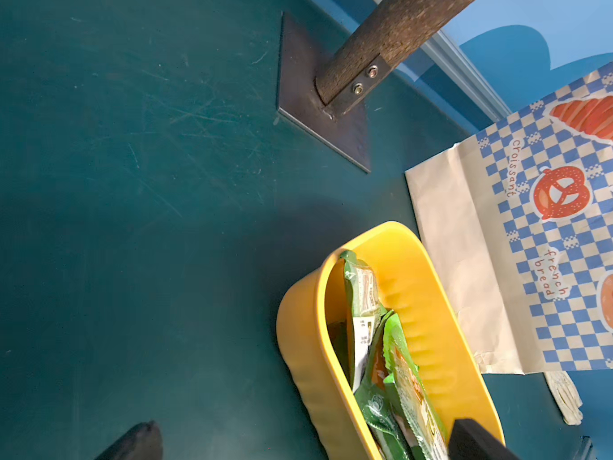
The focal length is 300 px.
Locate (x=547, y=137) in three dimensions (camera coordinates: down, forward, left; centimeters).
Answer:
(-8.9, 31.5, -25.0)

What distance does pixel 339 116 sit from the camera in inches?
13.62

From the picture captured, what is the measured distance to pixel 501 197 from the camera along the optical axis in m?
0.343

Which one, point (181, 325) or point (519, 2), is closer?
point (181, 325)

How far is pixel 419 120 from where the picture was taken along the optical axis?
50.1 centimetres

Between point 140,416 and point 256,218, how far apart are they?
0.138m

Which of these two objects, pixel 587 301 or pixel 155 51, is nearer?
pixel 155 51

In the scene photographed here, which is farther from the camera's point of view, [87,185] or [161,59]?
[161,59]

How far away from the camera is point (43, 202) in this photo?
0.509ft

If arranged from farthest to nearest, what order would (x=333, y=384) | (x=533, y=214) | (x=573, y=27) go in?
1. (x=573, y=27)
2. (x=533, y=214)
3. (x=333, y=384)

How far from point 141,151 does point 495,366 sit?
387 millimetres

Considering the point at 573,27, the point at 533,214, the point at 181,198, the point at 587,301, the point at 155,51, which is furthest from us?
the point at 573,27

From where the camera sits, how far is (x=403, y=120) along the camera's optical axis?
0.462 metres

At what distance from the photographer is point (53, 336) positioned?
0.461 ft

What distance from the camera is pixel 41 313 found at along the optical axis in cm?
14.1

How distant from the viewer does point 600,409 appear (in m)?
0.581

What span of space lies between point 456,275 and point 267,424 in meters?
0.285

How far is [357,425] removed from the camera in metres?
0.158

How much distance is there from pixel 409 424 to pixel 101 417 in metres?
0.164

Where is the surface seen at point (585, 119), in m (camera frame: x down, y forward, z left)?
(-0.099, 0.294, -0.267)

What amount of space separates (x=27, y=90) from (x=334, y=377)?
0.722 ft

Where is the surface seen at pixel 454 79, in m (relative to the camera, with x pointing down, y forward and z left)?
(-0.231, 0.511, -0.245)

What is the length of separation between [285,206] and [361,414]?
158 millimetres
